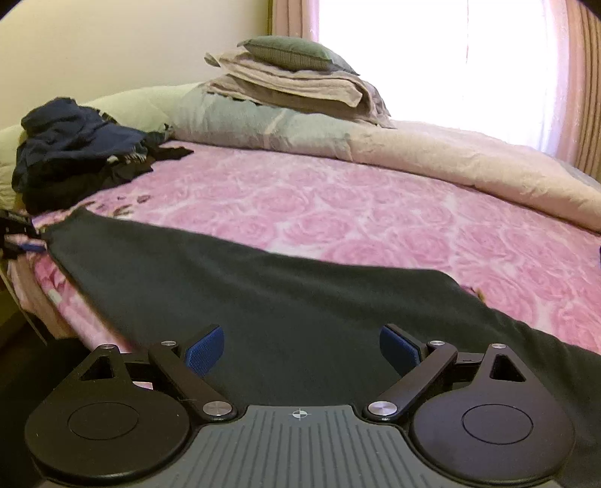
Depth of the point at (225, 78) from the viewer? Round it. -> Roughly 39 inches from the viewpoint.
Which is farther away in this picture, the point at (417, 390) or the point at (326, 240)? -> The point at (326, 240) is further.
how much deeper in the frame is the point at (496, 151) than the point at (295, 238)
Round it. -> 12 inches more distance.
Of the point at (244, 401) and the point at (372, 22), which has the smaller depth? -> That's the point at (244, 401).
dist the point at (295, 238) to the point at (417, 390)? Round it. -> My estimate is 14 inches.
how far apart the point at (496, 151) and the point at (372, 22)
Round it. -> About 49 inches.
